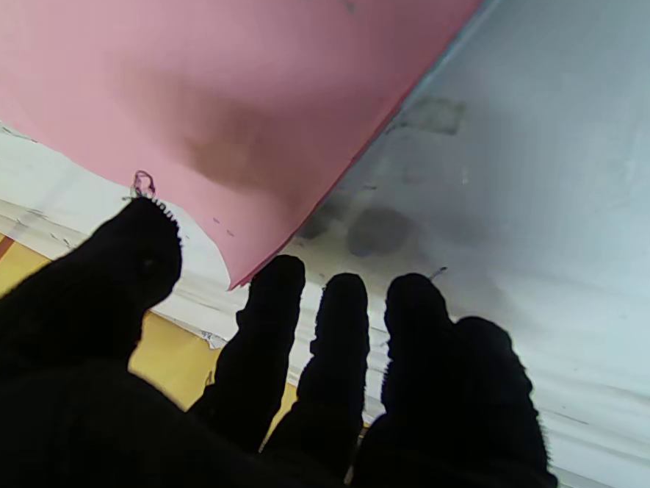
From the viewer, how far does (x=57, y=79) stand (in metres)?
0.12

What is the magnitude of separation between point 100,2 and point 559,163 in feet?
0.36

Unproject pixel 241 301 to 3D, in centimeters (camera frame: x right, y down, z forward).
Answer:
(-5.5, 3.7, 25.5)

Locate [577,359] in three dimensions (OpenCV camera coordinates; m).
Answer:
(0.093, 0.043, 0.160)

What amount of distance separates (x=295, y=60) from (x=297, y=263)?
2.81 inches

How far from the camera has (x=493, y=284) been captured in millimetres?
138

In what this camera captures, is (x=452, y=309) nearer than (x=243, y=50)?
No

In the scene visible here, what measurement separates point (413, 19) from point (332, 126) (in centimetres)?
3.1

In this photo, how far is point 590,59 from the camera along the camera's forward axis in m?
0.07

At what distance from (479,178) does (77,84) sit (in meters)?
0.12

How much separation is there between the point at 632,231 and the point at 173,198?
14.6 centimetres

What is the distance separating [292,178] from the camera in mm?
120

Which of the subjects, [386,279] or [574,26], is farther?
[386,279]

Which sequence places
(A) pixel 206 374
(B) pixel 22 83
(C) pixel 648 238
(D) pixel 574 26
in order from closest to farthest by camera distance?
(D) pixel 574 26
(C) pixel 648 238
(B) pixel 22 83
(A) pixel 206 374

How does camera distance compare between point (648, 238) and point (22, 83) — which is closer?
point (648, 238)

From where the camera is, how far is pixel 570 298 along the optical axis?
129 millimetres

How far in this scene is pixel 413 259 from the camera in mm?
142

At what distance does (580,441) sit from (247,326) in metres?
0.21

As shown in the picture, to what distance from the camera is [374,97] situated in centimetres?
8.8

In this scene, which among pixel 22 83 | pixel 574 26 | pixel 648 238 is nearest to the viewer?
pixel 574 26

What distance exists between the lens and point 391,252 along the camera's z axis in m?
0.14

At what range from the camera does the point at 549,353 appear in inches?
6.44

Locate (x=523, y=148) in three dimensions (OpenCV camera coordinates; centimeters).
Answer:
(4.2, -2.0, 9.1)
